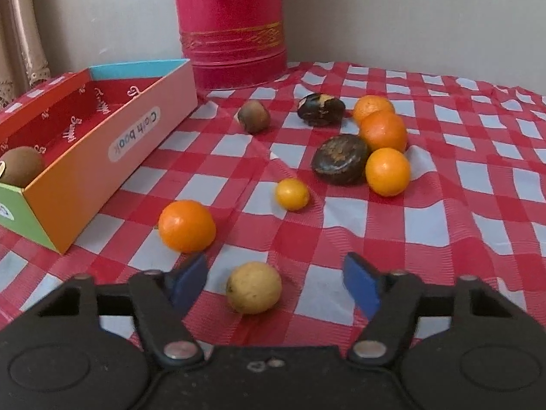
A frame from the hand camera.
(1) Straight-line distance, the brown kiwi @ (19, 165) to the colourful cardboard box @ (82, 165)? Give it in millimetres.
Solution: About 88 millimetres
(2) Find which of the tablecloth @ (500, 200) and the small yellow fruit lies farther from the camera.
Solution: The tablecloth
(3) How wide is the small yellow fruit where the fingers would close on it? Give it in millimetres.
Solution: About 28 millimetres
